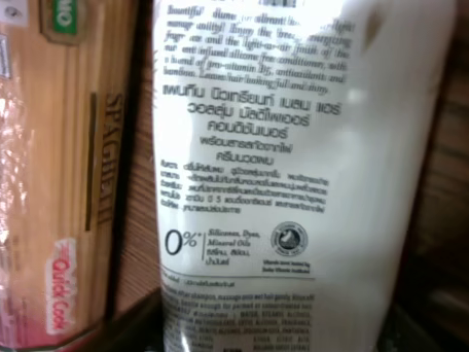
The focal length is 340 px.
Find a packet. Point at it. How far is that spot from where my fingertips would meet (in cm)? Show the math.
Where the fingertips would meet: at (272, 306), depth ≈ 9.5 cm
Packet: at (295, 80), depth ≈ 6.3 cm
Ahead = object depth - fingertip depth = 6.3 - 9.5 = -3.2 cm
Right of the fingertips ≈ 0.4 cm
Down from the fingertips ≈ -5.4 cm
Straight-line distance = √(ahead² + right² + down²) = √((-3.2)² + 0.4² + (-5.4)²) = 6.3 cm
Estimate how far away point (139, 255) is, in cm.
14.9
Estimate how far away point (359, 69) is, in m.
0.064
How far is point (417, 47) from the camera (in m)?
0.066
